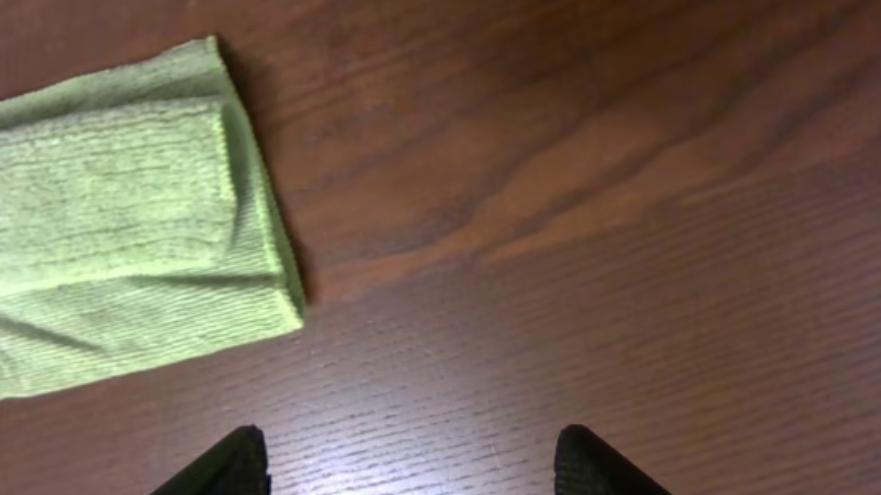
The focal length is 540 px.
<question>how far is the green cloth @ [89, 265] away from the gripper tips
Don't use digits.</question>
<answer>One hundred ninety-four millimetres</answer>
